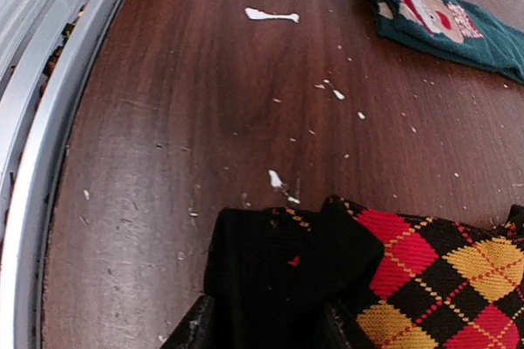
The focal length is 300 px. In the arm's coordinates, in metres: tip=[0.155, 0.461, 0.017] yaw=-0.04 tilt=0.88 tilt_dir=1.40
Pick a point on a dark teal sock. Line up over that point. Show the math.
Dark teal sock: pixel (473, 46)
Spot straight below the gripper: (267, 309)
Offset right in the image: about 0.156 m
Offset up in the image: about 0.150 m
Image right, in the arm's axes = (cos(yaw), sin(yaw)) = (cos(-0.04), sin(-0.04)) = (0.999, -0.040)
Image up, in the arm's axes = (-sin(yaw), cos(yaw)) = (0.040, 0.999)
Move = offset right * image right + offset up * image up = 0.156 * (0.999, -0.040) + 0.150 * (0.040, 0.999) = (0.162, 0.144) m
Goal = tip + move = (0.155, 0.461) + (0.162, 0.144) = (0.317, 0.605) m
Distance to move = sqrt(0.162^2 + 0.144^2) = 0.217 m
Lined up to begin with (within 0.02 m)? 0.217 >= 0.02, so no
